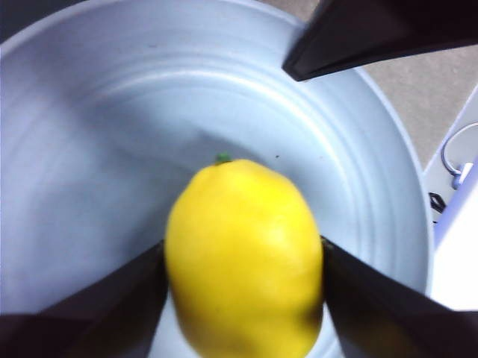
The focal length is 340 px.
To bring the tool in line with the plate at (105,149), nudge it left.
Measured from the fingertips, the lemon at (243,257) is 3 centimeters away.
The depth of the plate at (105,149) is 16 centimeters.
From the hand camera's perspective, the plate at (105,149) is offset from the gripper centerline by 3 centimeters up.
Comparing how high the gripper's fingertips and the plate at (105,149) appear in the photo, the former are lower.
